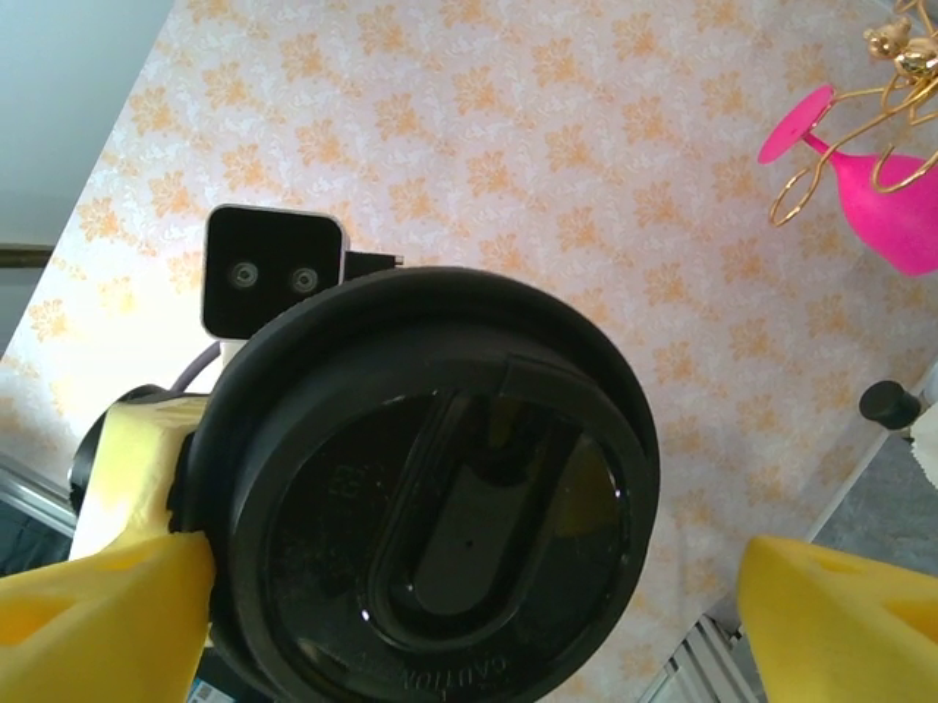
end effector lateral offset to the lid at pixel (425, 498) = 0.8 cm to the left
the lid at pixel (425, 498) depth estimate = 9.0 cm
